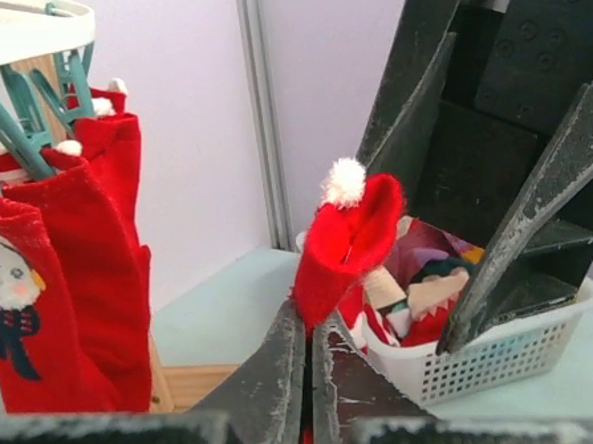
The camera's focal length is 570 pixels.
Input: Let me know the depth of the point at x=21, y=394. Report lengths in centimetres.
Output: 29.2 cm
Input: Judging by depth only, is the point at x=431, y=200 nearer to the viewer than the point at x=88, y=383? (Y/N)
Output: Y
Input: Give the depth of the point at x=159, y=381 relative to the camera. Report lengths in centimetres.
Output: 61.9 cm
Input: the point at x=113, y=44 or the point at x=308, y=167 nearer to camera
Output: the point at x=113, y=44
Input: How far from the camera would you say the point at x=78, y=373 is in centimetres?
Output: 29.5 cm
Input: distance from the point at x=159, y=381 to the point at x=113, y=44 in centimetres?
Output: 43.4 cm
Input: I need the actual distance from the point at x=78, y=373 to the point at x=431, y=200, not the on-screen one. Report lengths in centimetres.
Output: 19.9 cm
